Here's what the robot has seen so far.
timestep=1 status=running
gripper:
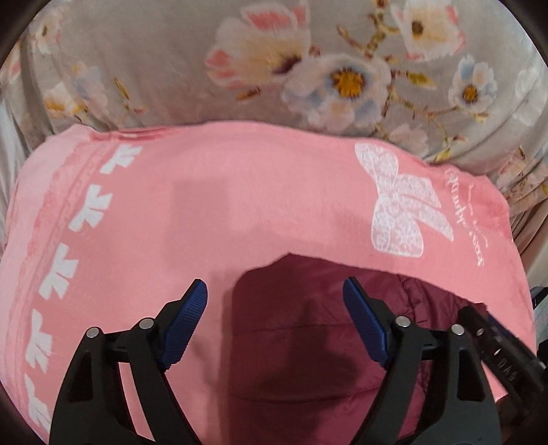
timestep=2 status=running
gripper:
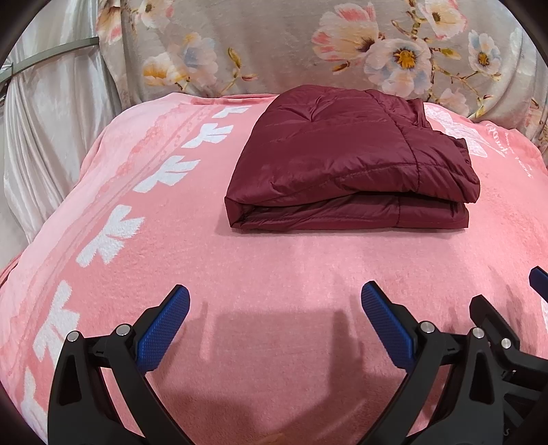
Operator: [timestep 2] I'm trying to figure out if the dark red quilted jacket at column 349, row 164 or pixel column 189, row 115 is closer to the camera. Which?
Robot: Between the dark red quilted jacket at column 349, row 164 and pixel column 189, row 115, the one that comes first in depth is the dark red quilted jacket at column 349, row 164.
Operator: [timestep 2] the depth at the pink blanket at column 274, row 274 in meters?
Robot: The camera is separated from the pink blanket at column 274, row 274 by 0.151m.
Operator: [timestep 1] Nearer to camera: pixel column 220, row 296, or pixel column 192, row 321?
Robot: When pixel column 220, row 296 and pixel column 192, row 321 are compared by distance to the camera, the closer is pixel column 192, row 321.
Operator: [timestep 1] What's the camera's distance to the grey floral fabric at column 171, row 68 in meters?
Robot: The grey floral fabric at column 171, row 68 has a depth from the camera of 0.275m.
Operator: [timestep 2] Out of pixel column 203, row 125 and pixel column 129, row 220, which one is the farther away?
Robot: Of pixel column 203, row 125 and pixel column 129, row 220, the more distant from the viewpoint is pixel column 203, row 125.
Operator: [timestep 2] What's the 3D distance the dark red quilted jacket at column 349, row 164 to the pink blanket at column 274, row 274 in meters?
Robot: The distance of the dark red quilted jacket at column 349, row 164 from the pink blanket at column 274, row 274 is about 0.097m.
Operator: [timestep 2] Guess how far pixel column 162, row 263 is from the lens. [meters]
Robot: The photo places pixel column 162, row 263 at a depth of 0.169m.
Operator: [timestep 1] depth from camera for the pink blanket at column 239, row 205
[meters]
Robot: Seen from the camera, the pink blanket at column 239, row 205 lies at a depth of 0.318m.
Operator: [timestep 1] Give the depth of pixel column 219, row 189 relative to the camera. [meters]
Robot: Relative to the camera, pixel column 219, row 189 sits at a depth of 0.331m.
